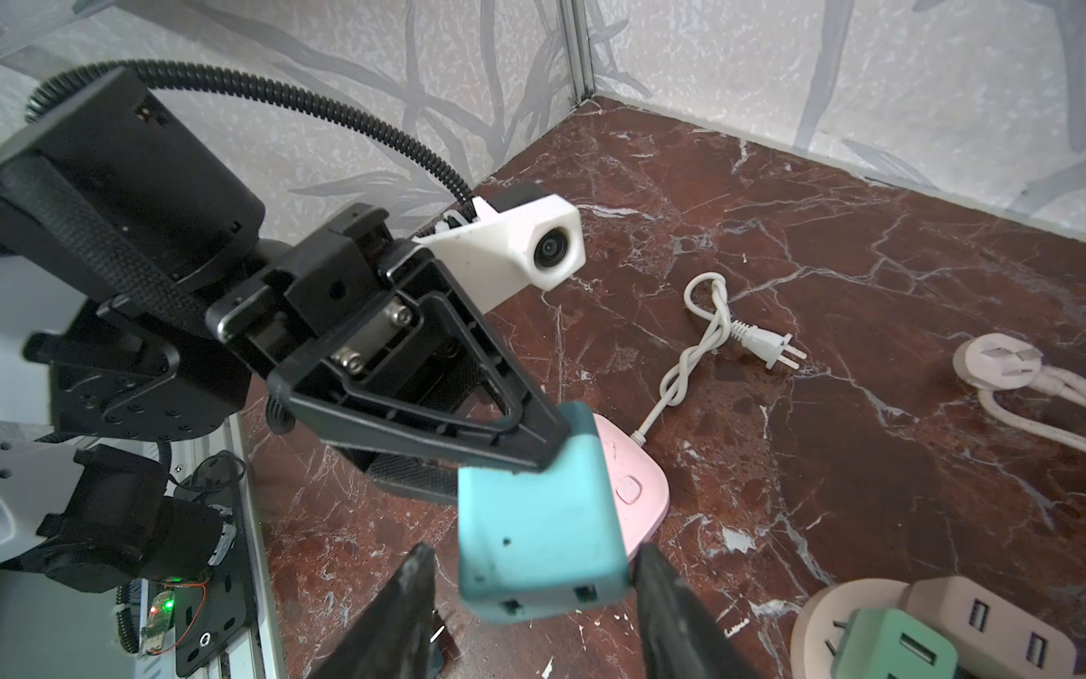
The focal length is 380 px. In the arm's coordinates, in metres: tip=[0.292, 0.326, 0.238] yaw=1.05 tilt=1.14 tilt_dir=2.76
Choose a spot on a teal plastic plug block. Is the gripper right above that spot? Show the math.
Teal plastic plug block: pixel (541, 533)
Going straight down, the gripper lands at: (524, 560)
Offset right in the image ≈ 0.006 m
Offset up in the image ≈ 0.005 m
Image right, in the arm's axes = (cos(yaw), sin(yaw)) = (cos(1.05), sin(1.05)) = (0.498, 0.867)
Image up, in the arm's axes = (-sin(yaw), cos(yaw)) = (-0.867, 0.498)
Move = offset right * image right + offset up * image up = 0.006 * (0.498, 0.867) + 0.005 * (-0.867, 0.498) = (-0.001, 0.008) m
Goal = tip + move = (0.292, 0.326) + (-0.001, 0.008) = (0.291, 0.334) m
Length of the move = sqrt((-0.001)^2 + 0.008^2) = 0.008 m
Lined up (within 0.02 m)? 0.008 < 0.02, so yes
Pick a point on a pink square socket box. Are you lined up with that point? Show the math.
Pink square socket box: pixel (639, 482)
Going straight down, the gripper lands at: (524, 560)
Offset right in the image ≈ 0.030 m
Offset up in the image ≈ 0.077 m
Image right, in the arm's axes = (cos(yaw), sin(yaw)) = (cos(1.05), sin(1.05)) = (0.498, 0.867)
Image up, in the arm's axes = (-sin(yaw), cos(yaw)) = (-0.867, 0.498)
Move = offset right * image right + offset up * image up = 0.030 * (0.498, 0.867) + 0.077 * (-0.867, 0.498) = (-0.052, 0.064) m
Goal = tip + move = (0.292, 0.326) + (-0.052, 0.064) = (0.240, 0.390) m
Length of the move = sqrt((-0.052)^2 + 0.064^2) = 0.082 m
Lined up (within 0.02 m)? 0.082 >= 0.02, so no
